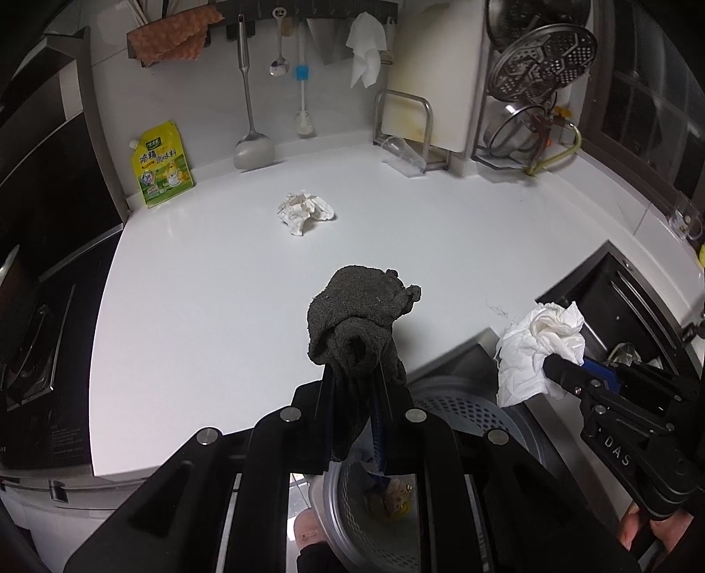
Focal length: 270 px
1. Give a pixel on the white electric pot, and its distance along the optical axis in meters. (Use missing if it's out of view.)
missing
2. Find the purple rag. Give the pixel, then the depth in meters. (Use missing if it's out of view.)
missing
3. Say the depth of the point at x=533, y=269. I need it in meters. Round it. Tell me briefly.
The depth is 0.35 m.
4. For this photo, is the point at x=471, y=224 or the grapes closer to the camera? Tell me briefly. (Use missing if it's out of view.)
missing
5. depth of the point at x=421, y=428
I need it in meters. Round it. Tell me briefly.
Depth: 0.07 m.
6. Give the pixel coordinates of the dark grey rag. (Use missing if it's out of view.)
x=353, y=318
